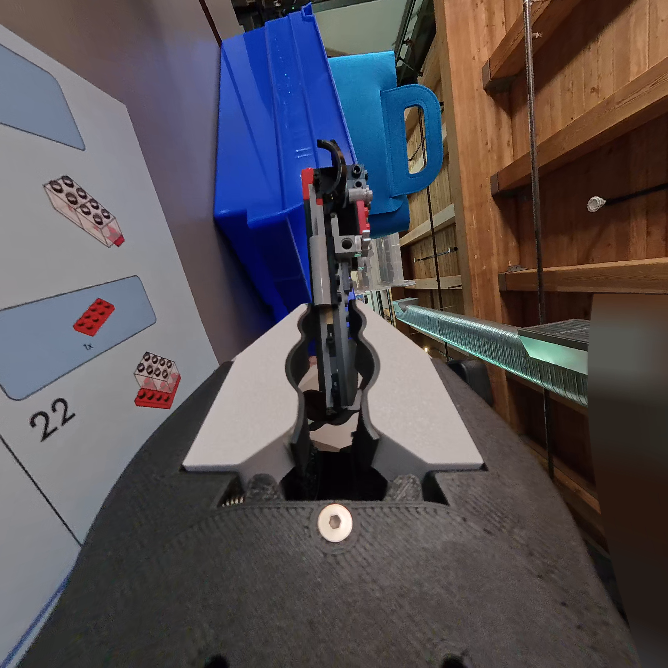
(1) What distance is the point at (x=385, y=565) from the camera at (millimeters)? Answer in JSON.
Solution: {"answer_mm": 45}
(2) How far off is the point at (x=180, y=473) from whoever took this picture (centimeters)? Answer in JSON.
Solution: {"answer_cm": 6.2}
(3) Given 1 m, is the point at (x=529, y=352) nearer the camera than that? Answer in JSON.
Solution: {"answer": false}
